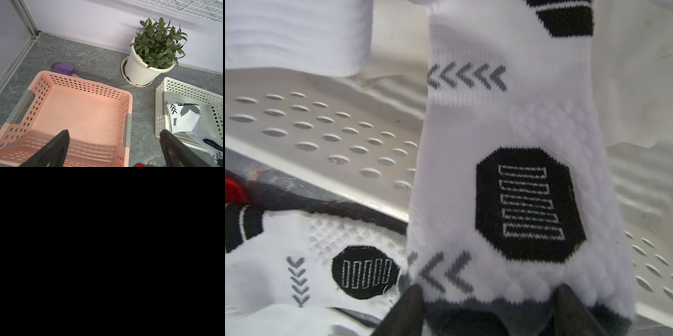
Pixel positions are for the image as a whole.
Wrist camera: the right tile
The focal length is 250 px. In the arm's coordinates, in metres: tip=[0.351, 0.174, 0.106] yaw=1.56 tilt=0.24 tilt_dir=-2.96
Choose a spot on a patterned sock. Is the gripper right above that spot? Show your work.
Patterned sock: at (514, 128)
Where the gripper would land: (493, 204)
Error right in the image: about 0.010 m
Error up in the image: about 0.058 m
Image right, in the arm's axes = (cos(yaw), sin(yaw)) = (cos(1.56), sin(1.56)) = (0.011, 1.000)
Image up, in the arm's axes = (-sin(yaw), cos(yaw)) = (-1.000, 0.011)
Move = error right * image right + error up * image up = 0.010 * (0.011, 1.000) + 0.058 * (-1.000, 0.011) = (-0.058, 0.011) m
New position = tip + move = (0.351, 0.174) + (-0.058, 0.011) = (0.293, 0.185) m
Length of the move = sqrt((-0.058)^2 + 0.011^2) = 0.059 m
Lined up (within 0.02 m)? 0.059 >= 0.02, so no
